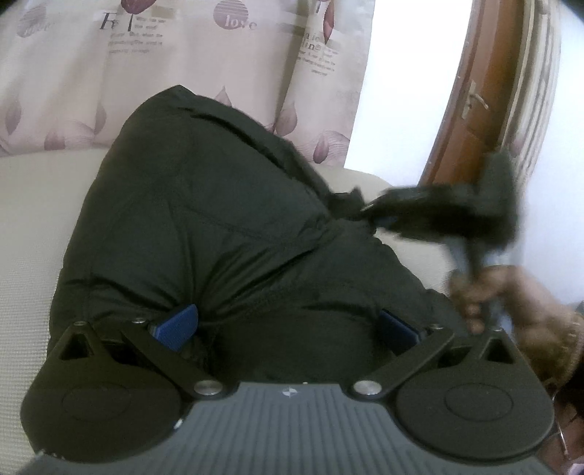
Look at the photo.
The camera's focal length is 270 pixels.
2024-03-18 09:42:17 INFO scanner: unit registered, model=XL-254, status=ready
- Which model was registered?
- The registered model was XL-254.
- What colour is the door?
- The door is brown.
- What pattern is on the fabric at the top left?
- Purplish leaf or petal shapes
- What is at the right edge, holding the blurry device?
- It is a person's hand.
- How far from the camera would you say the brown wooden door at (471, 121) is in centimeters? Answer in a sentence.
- The camera is 93.8cm from the brown wooden door at (471, 121).
